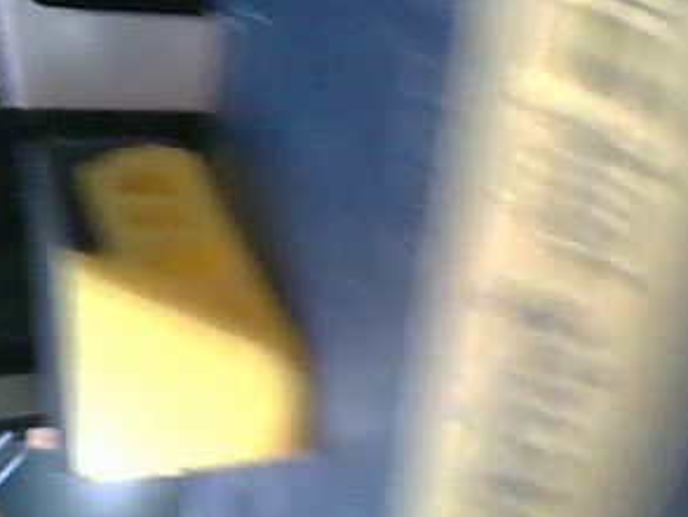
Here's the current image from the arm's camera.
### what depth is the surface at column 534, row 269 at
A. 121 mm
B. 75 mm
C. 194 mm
B

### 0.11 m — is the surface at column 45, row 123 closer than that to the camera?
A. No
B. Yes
A

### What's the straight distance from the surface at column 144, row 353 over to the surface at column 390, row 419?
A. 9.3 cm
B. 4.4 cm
B

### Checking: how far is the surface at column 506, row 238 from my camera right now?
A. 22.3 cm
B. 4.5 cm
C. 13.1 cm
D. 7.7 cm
D

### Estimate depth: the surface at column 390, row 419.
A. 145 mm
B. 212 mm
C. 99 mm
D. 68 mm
C

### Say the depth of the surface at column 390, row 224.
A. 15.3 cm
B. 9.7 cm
B

